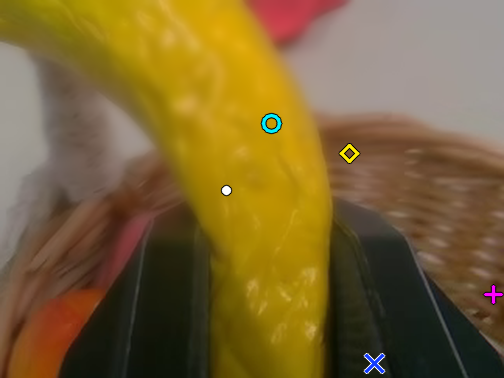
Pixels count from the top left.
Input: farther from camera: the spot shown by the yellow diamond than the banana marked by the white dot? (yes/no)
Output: yes
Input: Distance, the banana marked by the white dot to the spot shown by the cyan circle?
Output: 1.1 cm
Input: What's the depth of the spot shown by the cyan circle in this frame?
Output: 8.1 cm
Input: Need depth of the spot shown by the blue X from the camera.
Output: 6.3 cm
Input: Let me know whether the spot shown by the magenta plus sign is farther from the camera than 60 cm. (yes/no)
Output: no
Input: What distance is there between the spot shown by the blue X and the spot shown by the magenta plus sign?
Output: 19.2 cm
